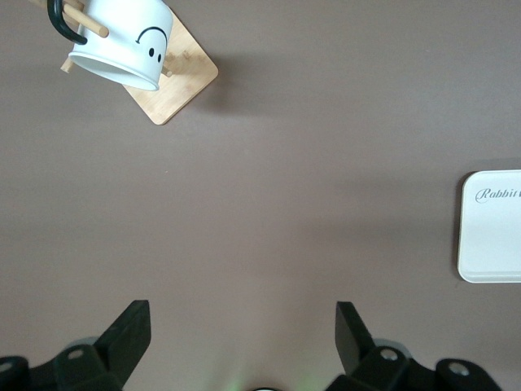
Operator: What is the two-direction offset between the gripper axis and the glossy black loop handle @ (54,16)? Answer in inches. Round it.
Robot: 7 inches to the left / 9 inches up
